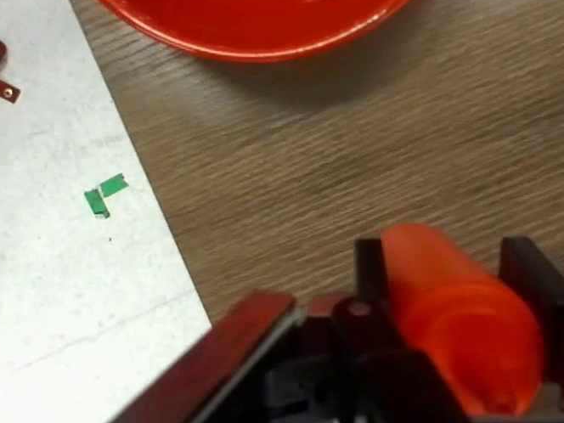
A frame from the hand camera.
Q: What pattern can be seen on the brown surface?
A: It has a streaky wood-grain pattern.
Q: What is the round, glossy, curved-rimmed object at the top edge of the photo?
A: Bowl
Q: What's the camera's distance to the red bowl seen at x=254, y=27? (in centimetres) Just the number.
A: 23.6
Q: If you stretched a string from the point at x=426, y=284 straight to the red bowl seen at x=254, y=27, how long would it be? (in centimetres) Just the number.
A: 13.8
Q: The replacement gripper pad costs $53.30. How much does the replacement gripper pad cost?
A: $53.30
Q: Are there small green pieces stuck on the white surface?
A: Yes, there are
